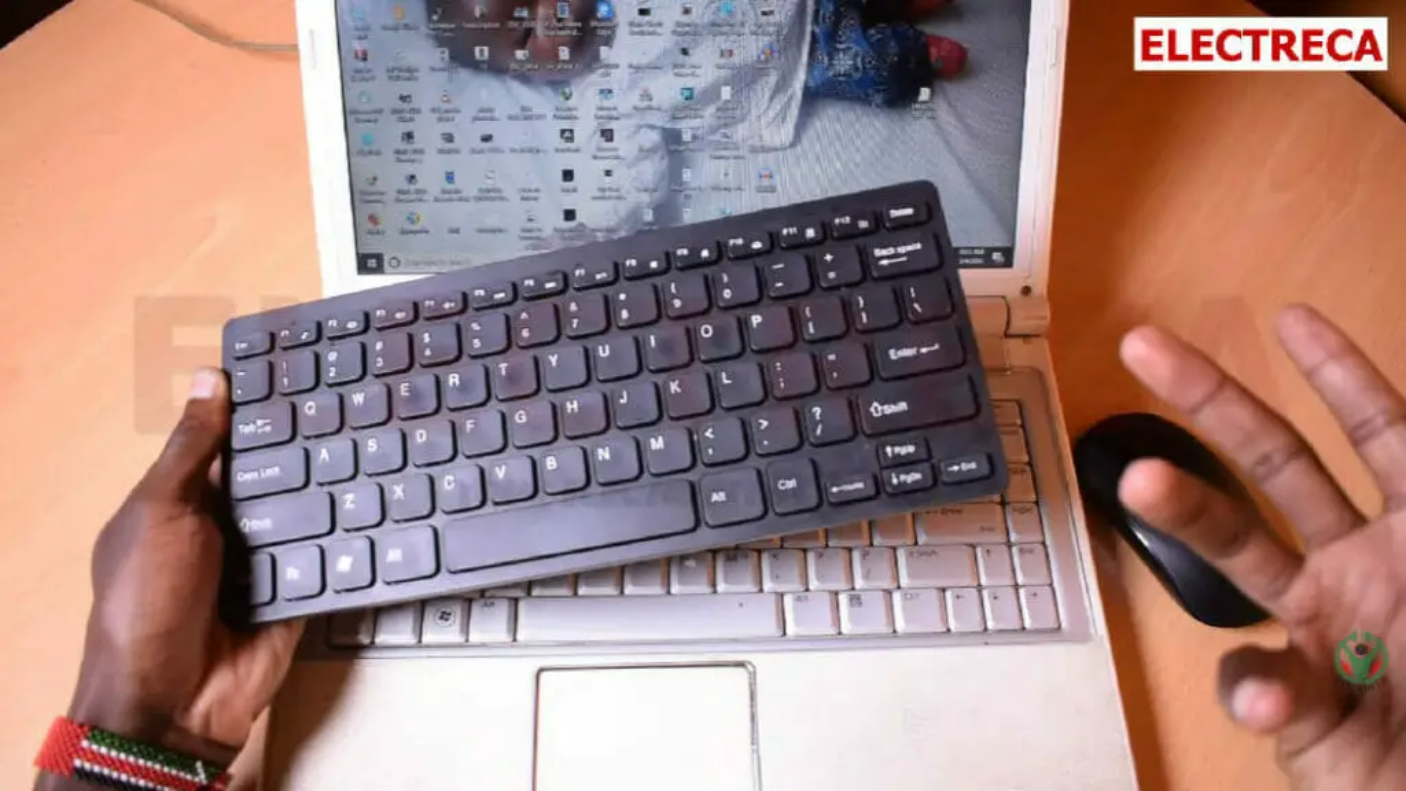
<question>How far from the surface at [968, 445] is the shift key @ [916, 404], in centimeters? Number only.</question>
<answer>2.5</answer>
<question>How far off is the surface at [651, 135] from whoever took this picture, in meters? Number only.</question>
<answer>0.710</answer>
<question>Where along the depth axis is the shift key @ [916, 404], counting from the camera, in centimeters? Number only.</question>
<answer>62.1</answer>
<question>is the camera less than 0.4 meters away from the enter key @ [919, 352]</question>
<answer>No</answer>
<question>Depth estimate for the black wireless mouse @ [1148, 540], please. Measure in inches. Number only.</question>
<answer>25.9</answer>
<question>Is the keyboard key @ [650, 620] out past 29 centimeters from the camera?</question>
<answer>Yes</answer>
